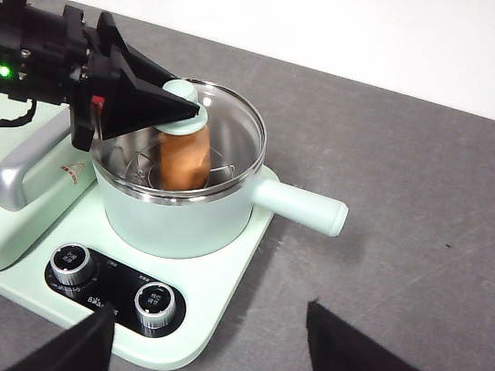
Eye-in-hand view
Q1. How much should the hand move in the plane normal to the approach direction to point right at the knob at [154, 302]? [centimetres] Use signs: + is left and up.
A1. [4.6, -11.4]

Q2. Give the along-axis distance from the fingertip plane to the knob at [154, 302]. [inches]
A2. 7.3

